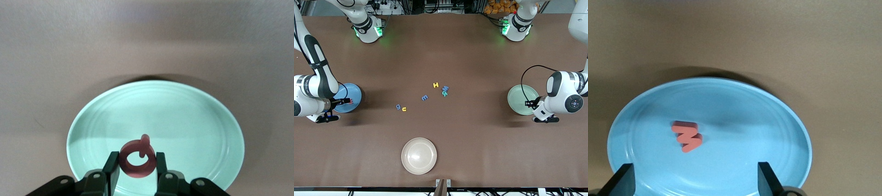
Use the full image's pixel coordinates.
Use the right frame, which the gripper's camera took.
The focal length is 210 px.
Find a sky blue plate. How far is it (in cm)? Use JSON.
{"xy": [763, 121], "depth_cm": 19.7}
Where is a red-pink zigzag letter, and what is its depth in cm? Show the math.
Location: (687, 135)
Opposite edges: (681, 121), (695, 148)
Size in the image = √((695 − 681)² + (148 − 121)²) = 30 px
Actual size ≈ 3.2 cm
Depth = focal length × actual size / size in the image = 210 × 3.2 / 30 = 22.4 cm
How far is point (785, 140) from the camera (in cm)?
20.4
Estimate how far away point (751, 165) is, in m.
0.227
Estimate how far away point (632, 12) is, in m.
0.161
